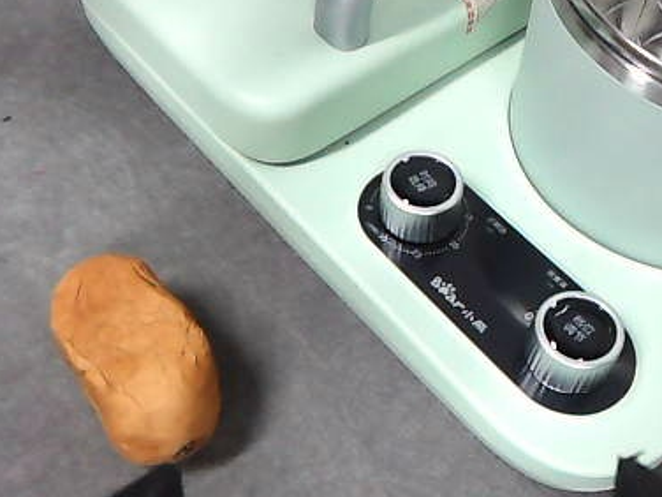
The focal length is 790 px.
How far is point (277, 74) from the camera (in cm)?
32.3
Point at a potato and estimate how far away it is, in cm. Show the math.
Location: (139, 351)
Edges: (87, 260), (193, 451)
Size in pixels = sqrt((193 - 87)^2 + (451 - 260)^2) = 218 px
True size ≈ 9.0 cm
Depth = focal length * true size / size in pixels = 790 * 9.0 / 218 = 32.6 cm
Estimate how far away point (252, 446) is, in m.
0.334
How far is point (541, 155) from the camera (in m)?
0.331
